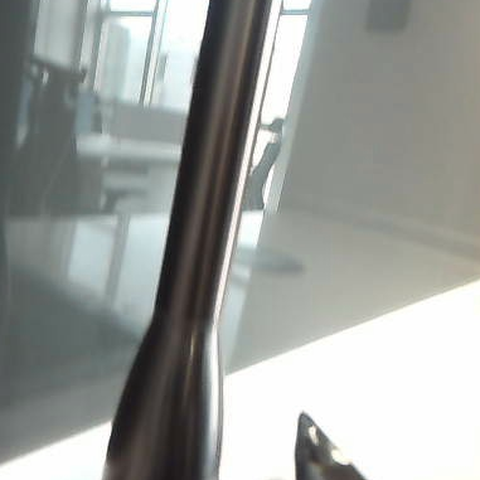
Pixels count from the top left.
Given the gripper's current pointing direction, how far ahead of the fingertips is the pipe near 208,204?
99 mm in the pointing direction.
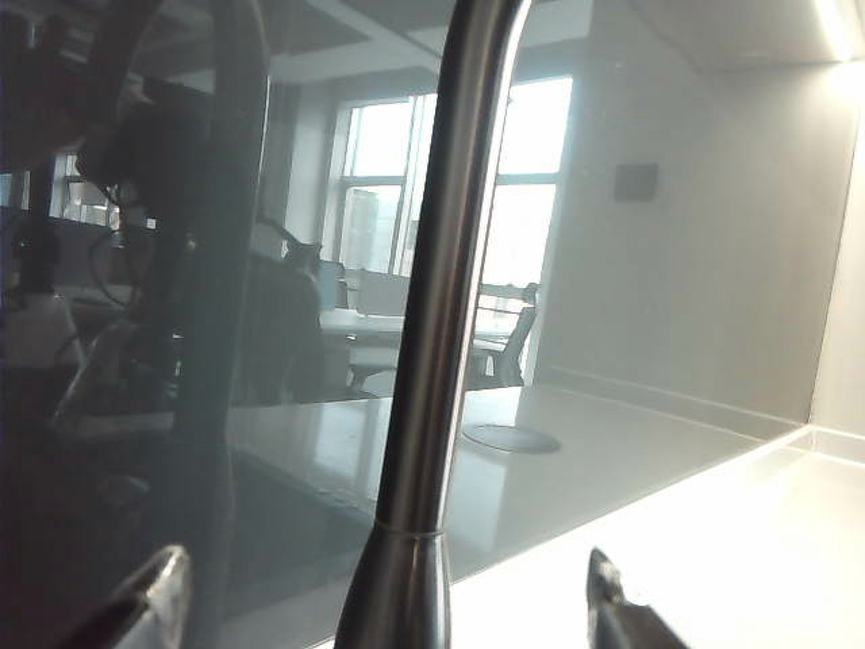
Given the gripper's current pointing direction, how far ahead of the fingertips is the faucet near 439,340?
107 mm in the pointing direction.
